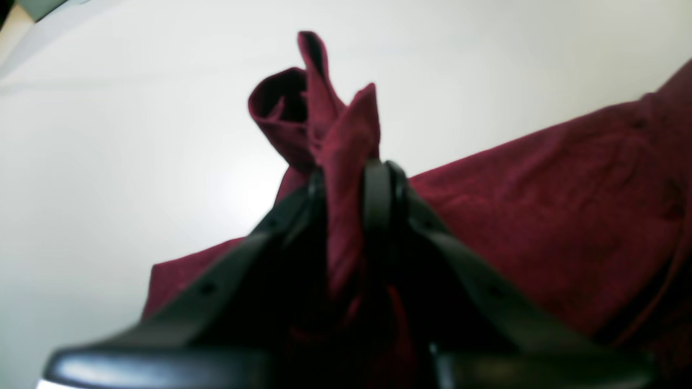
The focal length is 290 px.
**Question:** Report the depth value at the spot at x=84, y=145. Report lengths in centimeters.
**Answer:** 29.1cm

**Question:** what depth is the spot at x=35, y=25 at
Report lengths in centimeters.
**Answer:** 42.6cm

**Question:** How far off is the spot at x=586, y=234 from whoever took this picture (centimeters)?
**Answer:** 17.2cm

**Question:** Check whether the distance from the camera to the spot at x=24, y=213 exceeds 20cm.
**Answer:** Yes

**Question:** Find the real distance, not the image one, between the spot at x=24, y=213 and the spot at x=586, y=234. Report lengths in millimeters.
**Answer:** 455mm

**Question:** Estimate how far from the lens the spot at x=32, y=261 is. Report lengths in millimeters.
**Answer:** 245mm

